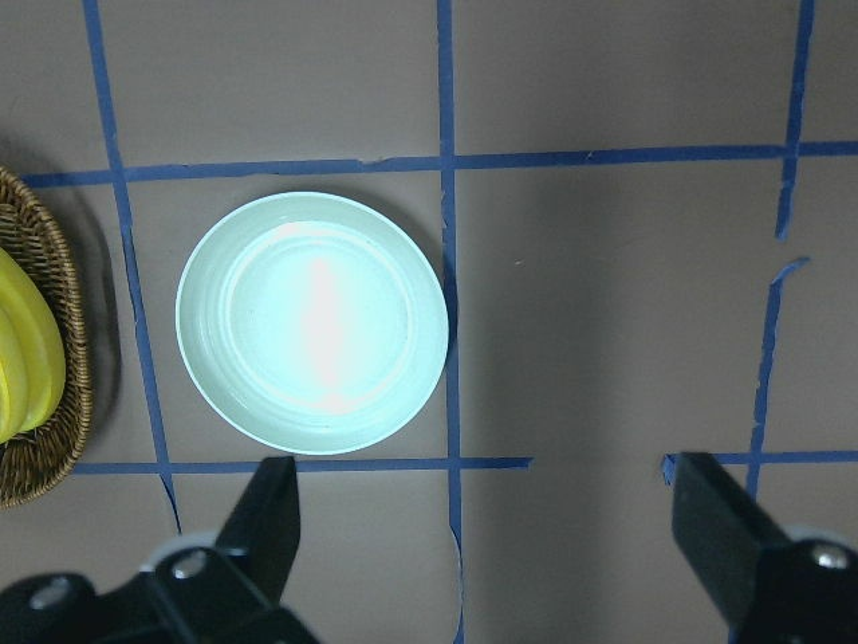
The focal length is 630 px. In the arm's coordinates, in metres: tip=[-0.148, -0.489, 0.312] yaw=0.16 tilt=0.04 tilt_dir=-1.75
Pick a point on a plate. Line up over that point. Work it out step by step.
Plate: pixel (311, 311)
Where the gripper would land: (470, 270)
Offset right in the picture ≈ -0.119 m
Offset up in the picture ≈ -0.029 m
Picture right, in the arm's axes = (cos(yaw), sin(yaw)) = (cos(0.16), sin(0.16)) = (0.987, 0.159)
Picture up, in the arm's axes = (-sin(yaw), cos(yaw)) = (-0.159, 0.987)
Move = offset right · picture right + offset up · picture up = -0.119 · (0.987, 0.159) + (-0.029) · (-0.159, 0.987) = (-0.113, -0.048) m
Target = tip + move = (-0.148, -0.489) + (-0.113, -0.048) = (-0.261, -0.537) m
Distance to move = √((-0.113)² + (-0.048)²) = 0.123 m
Lined up to begin with (within 0.02 m)? 0.123 ≥ 0.02, so no
